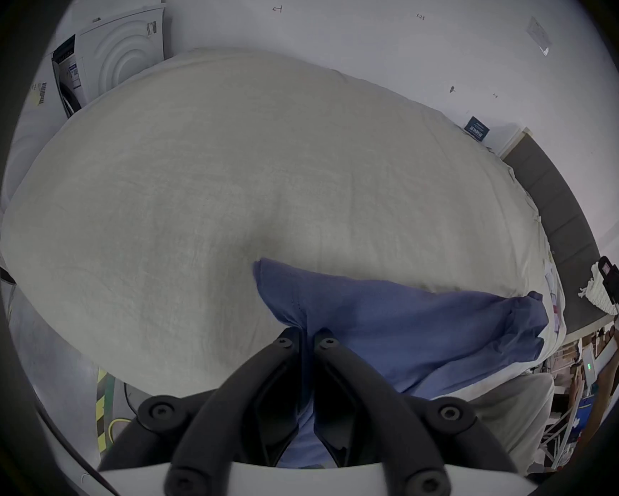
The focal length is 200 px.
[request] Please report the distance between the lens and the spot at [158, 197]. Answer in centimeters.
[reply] ~22.3 centimeters
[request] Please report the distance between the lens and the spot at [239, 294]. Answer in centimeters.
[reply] ~20.3 centimeters
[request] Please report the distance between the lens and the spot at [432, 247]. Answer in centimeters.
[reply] ~30.2 centimeters
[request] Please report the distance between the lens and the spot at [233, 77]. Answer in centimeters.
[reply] ~42.2 centimeters
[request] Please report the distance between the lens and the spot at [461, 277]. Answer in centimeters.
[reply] ~29.4 centimeters
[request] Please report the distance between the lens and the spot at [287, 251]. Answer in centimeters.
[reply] ~23.7 centimeters
